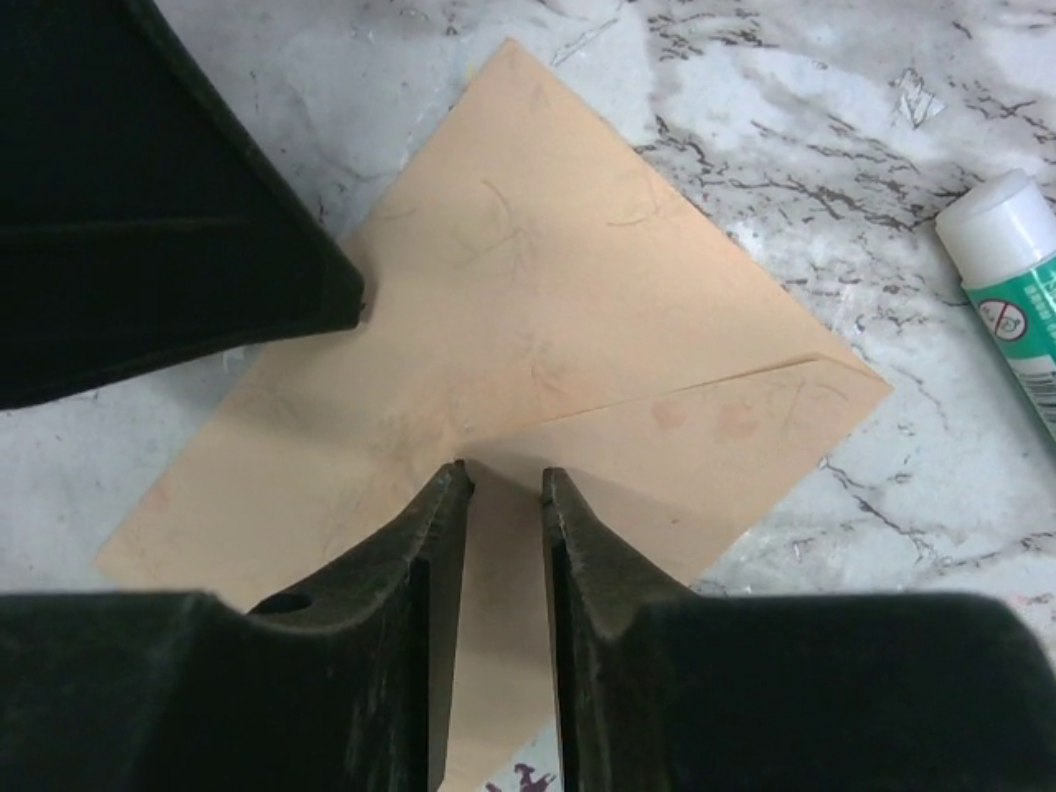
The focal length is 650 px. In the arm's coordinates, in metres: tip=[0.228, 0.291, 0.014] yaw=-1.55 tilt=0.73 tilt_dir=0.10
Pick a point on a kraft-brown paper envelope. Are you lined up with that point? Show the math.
Kraft-brown paper envelope: at (566, 317)
Spot straight below the gripper: (509, 480)
Error right in the image ~ 0.014 m
Error up in the image ~ 0.039 m
Image right, in the arm's axes = (cos(yaw), sin(yaw)) = (cos(-1.55), sin(-1.55)) = (0.021, -1.000)
Image up, in the arm's axes = (-sin(yaw), cos(yaw)) = (1.000, 0.021)
Move = error right * image right + error up * image up = 0.014 * (0.021, -1.000) + 0.039 * (1.000, 0.021) = (0.039, -0.013) m
Target = tip + move = (0.228, 0.291) + (0.039, -0.013) = (0.267, 0.278) m
Distance to move = sqrt(0.039**2 + (-0.013)**2) = 0.041 m
Lined up (within 0.02 m)? 0.041 >= 0.02, so no
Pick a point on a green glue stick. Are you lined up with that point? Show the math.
Green glue stick: at (999, 230)
Spot straight below the gripper: (509, 480)
Error right in the image ~ 0.097 m
Error up in the image ~ 0.054 m
Image right, in the arm's axes = (cos(yaw), sin(yaw)) = (cos(-1.55), sin(-1.55)) = (0.021, -1.000)
Image up, in the arm's axes = (-sin(yaw), cos(yaw)) = (1.000, 0.021)
Move = error right * image right + error up * image up = 0.097 * (0.021, -1.000) + 0.054 * (1.000, 0.021) = (0.056, -0.096) m
Target = tip + move = (0.228, 0.291) + (0.056, -0.096) = (0.284, 0.195) m
Distance to move = sqrt(0.056**2 + (-0.096)**2) = 0.111 m
Lined up (within 0.02 m)? 0.111 >= 0.02, so no
